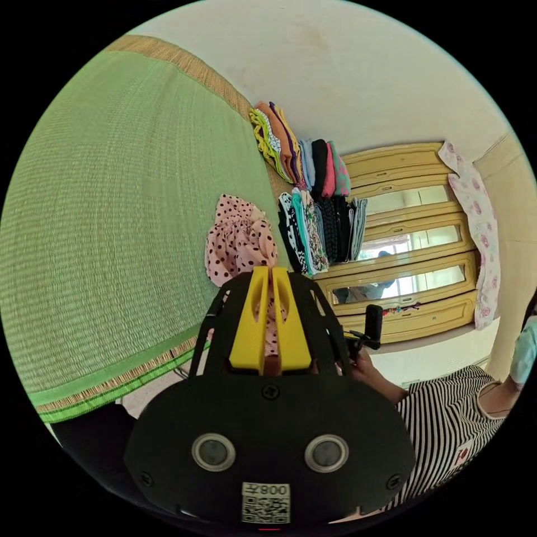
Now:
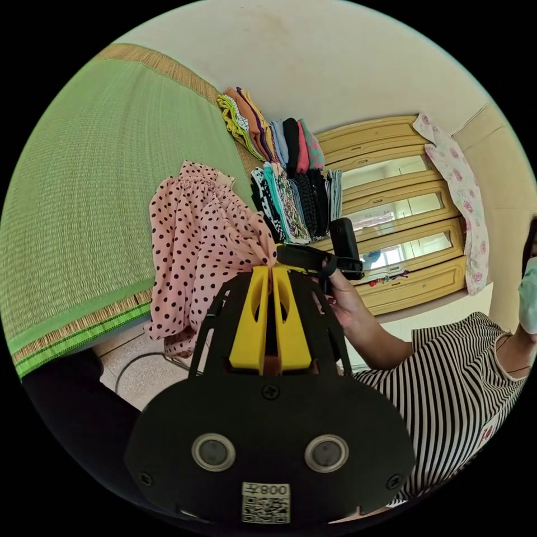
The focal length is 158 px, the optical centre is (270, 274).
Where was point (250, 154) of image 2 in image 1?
[279, 177]
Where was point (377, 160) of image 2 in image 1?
[401, 188]
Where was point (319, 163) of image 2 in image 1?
[345, 190]
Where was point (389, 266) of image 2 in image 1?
[401, 297]
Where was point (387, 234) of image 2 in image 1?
[404, 264]
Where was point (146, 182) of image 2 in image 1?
[177, 220]
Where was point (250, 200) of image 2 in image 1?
[277, 229]
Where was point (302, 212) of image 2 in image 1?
[324, 239]
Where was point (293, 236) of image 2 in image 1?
[315, 269]
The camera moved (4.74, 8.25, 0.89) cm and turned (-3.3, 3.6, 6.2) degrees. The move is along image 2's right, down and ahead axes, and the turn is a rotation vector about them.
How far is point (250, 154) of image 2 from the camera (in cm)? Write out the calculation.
Match in image 1: (279, 177)
Lens distortion: too large to triangulate
Depth ≈ 69.0 cm
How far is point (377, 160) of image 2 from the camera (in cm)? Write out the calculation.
Match in image 1: (401, 188)
Lens distortion: too large to triangulate
Depth ≈ 99.7 cm
